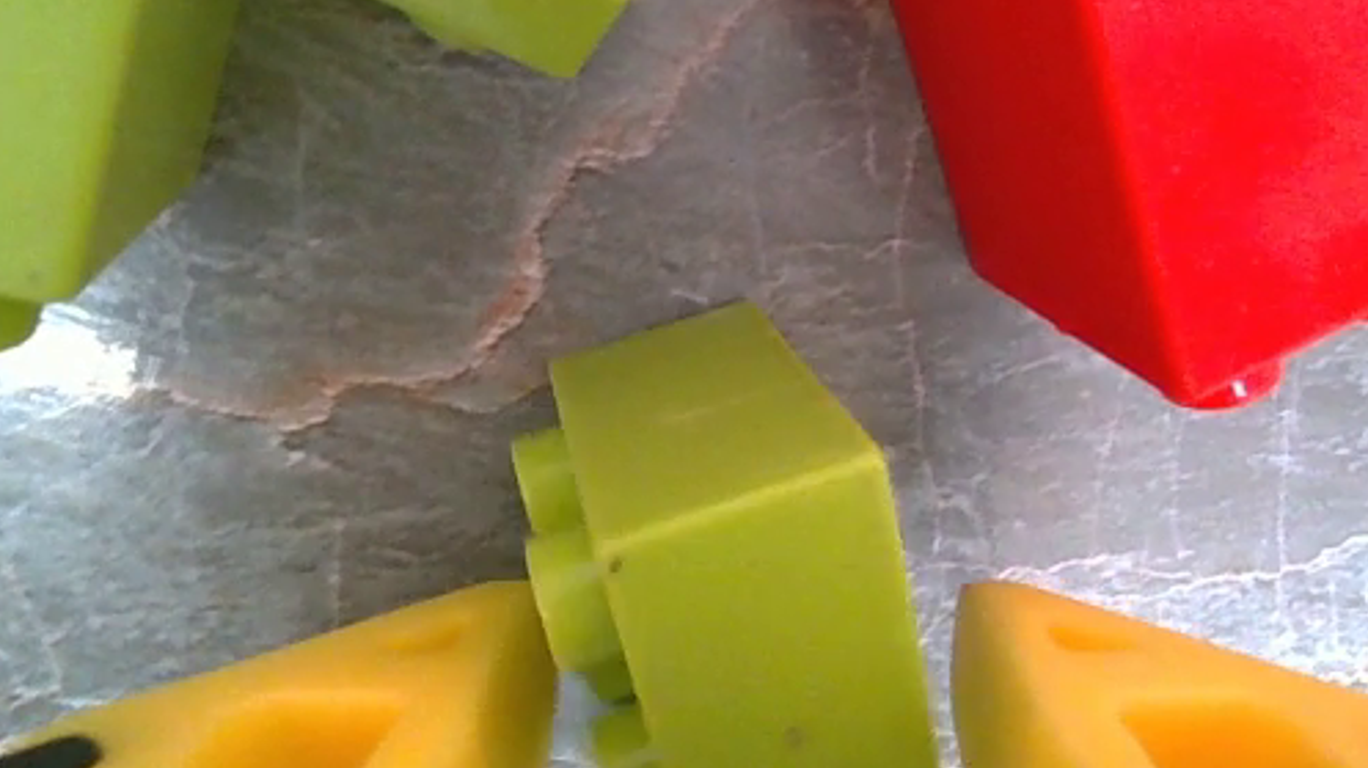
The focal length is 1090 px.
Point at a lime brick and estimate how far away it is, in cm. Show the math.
Pixel: (711, 483)
Edges: (553, 654), (910, 584)
Span in the image = sqrt((910 - 553)^2 + (654 - 584)^2) = 364 px
Physical span ≈ 2.3 cm
Distance from the camera = focal length * physical span / span in the image = 1090 * 2.3 / 364 = 6.9 cm
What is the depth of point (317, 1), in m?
0.082
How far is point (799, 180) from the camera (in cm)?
9.6
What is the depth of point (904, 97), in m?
0.097
